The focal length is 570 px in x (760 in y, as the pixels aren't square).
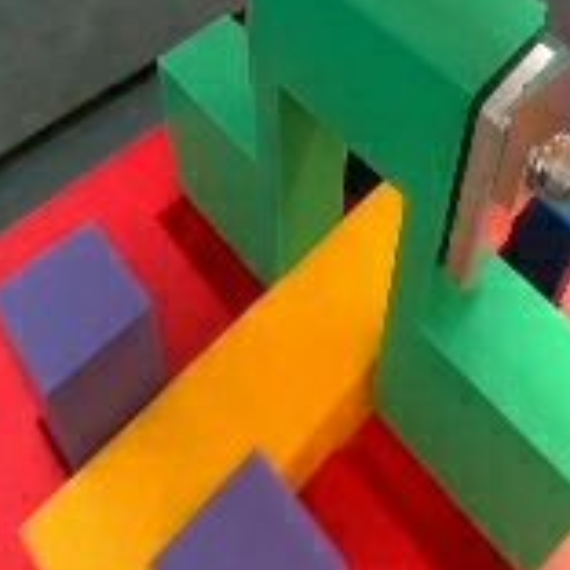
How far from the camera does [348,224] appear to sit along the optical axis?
0.200 metres

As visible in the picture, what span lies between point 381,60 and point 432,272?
40 millimetres

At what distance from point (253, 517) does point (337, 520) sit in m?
0.064

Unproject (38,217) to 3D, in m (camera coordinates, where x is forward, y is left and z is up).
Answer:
(0.234, 0.097, 0.020)

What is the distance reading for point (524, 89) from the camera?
10.3cm

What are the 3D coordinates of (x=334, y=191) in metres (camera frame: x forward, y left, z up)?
(0.192, -0.017, 0.024)

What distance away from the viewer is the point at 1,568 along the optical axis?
0.173m

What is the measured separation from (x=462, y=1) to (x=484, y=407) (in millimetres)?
72

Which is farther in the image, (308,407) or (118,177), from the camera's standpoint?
(118,177)

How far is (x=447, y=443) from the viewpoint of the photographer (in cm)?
15.9

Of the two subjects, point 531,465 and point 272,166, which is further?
point 272,166

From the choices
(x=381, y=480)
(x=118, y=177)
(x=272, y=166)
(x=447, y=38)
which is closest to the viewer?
(x=447, y=38)

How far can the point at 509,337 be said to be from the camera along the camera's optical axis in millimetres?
143

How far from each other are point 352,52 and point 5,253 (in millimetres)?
161

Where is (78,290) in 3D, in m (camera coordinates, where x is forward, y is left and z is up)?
(0.152, 0.053, -0.001)

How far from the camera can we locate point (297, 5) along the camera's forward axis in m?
0.128

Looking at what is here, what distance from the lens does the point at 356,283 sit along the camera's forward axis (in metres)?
0.189

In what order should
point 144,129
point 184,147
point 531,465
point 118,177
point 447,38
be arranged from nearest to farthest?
point 447,38 → point 531,465 → point 184,147 → point 118,177 → point 144,129

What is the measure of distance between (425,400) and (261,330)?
0.174 feet

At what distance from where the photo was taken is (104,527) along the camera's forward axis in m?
0.152

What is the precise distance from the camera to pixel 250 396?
0.557ft

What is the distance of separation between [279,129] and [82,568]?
0.322 ft

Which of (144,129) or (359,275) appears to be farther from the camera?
(144,129)
